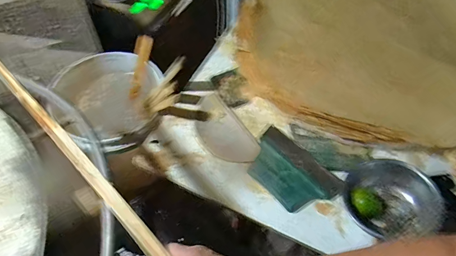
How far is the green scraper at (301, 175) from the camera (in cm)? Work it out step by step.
Endpoints: (260, 137), (333, 198)
Physical span ~ 19.9 cm
Span in pixels = sqrt((333 - 260)**2 + (198 - 137)**2) = 95 px
Focal length ~ 330 px
Depth = focal length * physical span / span in pixels = 330 * 19.9 / 95 = 69.1 cm
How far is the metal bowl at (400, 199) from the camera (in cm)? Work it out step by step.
Endpoints: (343, 201), (445, 201)
Physical span ~ 19.5 cm
Span in pixels = 445 - 343 = 102 px
Depth = focal length * physical span / span in pixels = 330 * 19.5 / 102 = 63.1 cm
